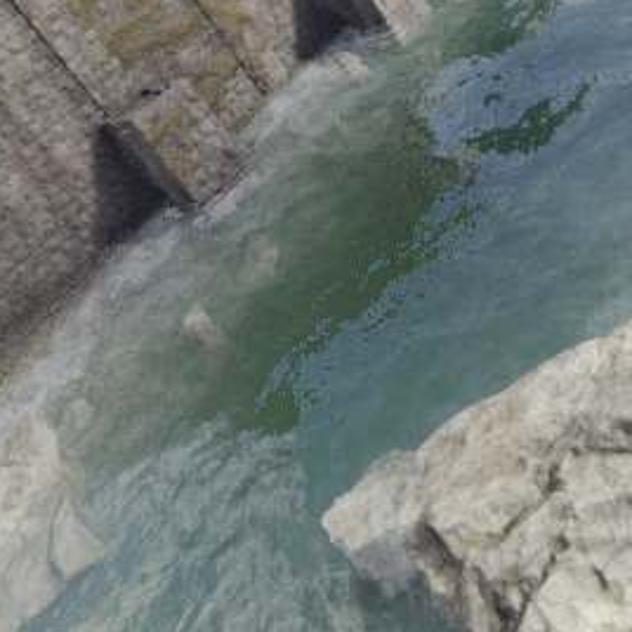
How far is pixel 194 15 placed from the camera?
24978 mm

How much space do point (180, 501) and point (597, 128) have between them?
1202 cm

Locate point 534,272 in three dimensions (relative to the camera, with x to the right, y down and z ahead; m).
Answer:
(4.38, -0.89, 14.66)

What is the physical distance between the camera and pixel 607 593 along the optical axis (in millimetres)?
6998

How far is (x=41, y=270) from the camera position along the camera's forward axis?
23.8m

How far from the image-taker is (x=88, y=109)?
2380cm

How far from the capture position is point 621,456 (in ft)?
23.3

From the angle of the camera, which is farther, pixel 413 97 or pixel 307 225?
pixel 413 97

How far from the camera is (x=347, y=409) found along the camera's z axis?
1523 cm

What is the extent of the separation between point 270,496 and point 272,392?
2.54 metres

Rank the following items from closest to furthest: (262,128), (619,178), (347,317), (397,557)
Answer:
(397,557), (619,178), (347,317), (262,128)

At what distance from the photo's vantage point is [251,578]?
13.9m

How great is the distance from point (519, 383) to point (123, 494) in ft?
35.9

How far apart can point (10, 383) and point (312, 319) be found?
8.79 metres

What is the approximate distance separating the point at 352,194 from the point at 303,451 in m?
8.05

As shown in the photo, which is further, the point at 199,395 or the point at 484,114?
the point at 484,114

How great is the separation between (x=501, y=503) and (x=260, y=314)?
11847mm

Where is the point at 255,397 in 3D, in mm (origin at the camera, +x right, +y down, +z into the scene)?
(-1139, 1579, 17018)

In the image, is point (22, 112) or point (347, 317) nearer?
point (347, 317)

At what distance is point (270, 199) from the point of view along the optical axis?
22.5 metres

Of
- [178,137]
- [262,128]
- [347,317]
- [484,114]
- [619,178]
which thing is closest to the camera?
[619,178]

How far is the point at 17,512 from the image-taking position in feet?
56.3

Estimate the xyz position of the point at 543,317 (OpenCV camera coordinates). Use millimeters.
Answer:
(4238, -5, 13680)
